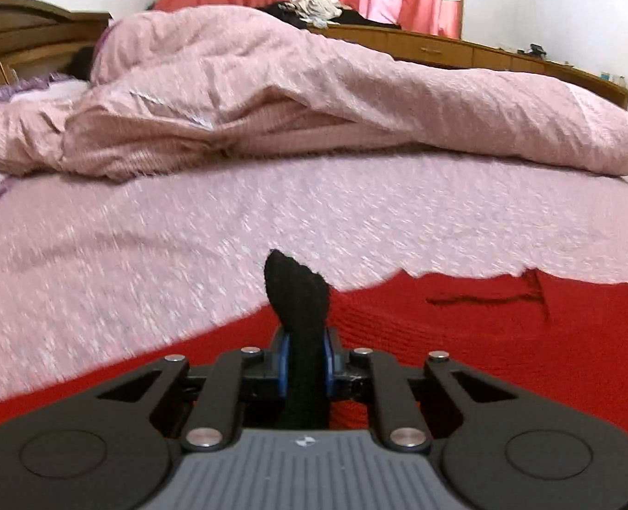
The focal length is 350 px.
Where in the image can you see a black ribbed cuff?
(301, 297)

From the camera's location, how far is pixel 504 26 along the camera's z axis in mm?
1936

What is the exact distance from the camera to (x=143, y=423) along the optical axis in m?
0.059

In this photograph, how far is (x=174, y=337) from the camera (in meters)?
0.240

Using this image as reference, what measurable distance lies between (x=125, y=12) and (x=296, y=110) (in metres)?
2.068

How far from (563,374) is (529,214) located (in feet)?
0.996

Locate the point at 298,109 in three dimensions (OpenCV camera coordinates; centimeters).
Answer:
(-2.3, -23.1, 51.6)

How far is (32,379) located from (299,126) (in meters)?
0.498

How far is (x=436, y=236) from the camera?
1.228 feet

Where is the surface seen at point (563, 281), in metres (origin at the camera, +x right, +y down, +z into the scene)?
(0.251, 0.026, 0.281)

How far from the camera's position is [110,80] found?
2.816ft

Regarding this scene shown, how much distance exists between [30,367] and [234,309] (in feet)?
0.606

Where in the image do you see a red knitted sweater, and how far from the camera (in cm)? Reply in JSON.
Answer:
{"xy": [483, 333], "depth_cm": 24.0}

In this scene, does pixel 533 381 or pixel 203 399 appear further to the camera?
pixel 533 381

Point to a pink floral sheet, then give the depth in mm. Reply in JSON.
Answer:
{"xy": [132, 259], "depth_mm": 322}

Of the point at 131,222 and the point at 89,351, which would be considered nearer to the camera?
the point at 89,351

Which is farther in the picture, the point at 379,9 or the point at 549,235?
the point at 379,9

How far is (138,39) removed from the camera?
33.42 inches

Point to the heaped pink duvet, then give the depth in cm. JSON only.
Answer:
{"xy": [307, 102], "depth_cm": 50.3}

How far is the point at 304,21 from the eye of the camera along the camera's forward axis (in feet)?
6.096

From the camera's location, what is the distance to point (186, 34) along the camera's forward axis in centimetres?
85.1
